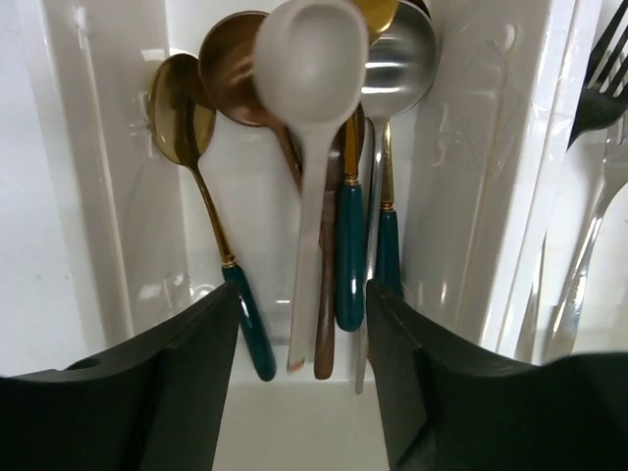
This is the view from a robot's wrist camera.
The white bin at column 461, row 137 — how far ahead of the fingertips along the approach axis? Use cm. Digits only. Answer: 5
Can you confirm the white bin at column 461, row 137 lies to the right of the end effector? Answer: yes
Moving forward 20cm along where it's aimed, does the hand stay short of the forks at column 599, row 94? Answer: no
